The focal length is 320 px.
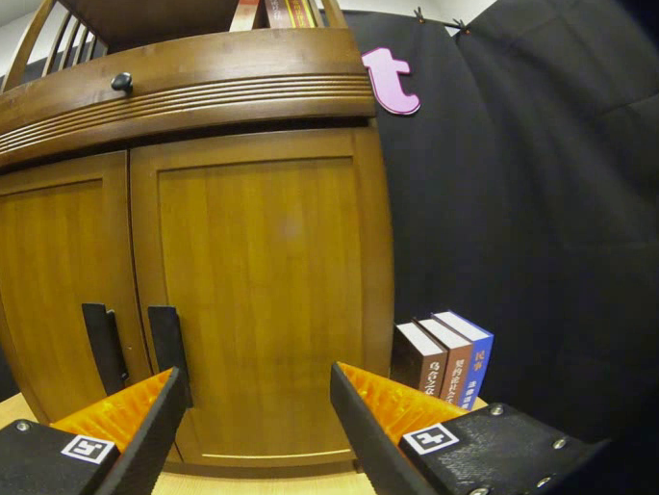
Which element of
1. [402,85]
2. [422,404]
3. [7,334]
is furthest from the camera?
[402,85]

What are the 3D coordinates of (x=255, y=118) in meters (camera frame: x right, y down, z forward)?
(-0.072, -0.153, 0.292)

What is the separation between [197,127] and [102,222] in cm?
17.1

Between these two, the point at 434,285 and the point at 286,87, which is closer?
the point at 286,87

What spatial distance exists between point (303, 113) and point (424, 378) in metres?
0.424

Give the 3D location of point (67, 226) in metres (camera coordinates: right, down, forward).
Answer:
(-0.314, -0.024, 0.276)

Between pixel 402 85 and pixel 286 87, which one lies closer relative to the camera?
pixel 286 87

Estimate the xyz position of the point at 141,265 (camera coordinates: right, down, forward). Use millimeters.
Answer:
(-208, 26, 299)

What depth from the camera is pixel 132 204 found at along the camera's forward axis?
0.946 ft

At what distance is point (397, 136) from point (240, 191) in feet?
2.698

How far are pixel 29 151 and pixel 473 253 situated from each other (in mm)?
1243

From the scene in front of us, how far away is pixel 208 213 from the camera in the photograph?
0.307m

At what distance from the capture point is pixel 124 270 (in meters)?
0.297

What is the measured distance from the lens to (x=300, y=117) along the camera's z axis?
1.003ft

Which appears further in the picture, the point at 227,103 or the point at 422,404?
the point at 227,103

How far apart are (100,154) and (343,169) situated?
28.9 cm

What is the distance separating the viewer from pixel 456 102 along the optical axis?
3.261 feet

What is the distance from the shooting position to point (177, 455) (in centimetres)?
33.7

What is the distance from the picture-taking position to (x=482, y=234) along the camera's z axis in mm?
1045

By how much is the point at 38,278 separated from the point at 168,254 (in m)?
0.214

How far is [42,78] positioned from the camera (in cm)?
23.0

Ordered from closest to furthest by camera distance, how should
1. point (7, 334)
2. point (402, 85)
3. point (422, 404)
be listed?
point (422, 404) → point (7, 334) → point (402, 85)

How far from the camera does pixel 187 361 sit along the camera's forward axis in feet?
1.056
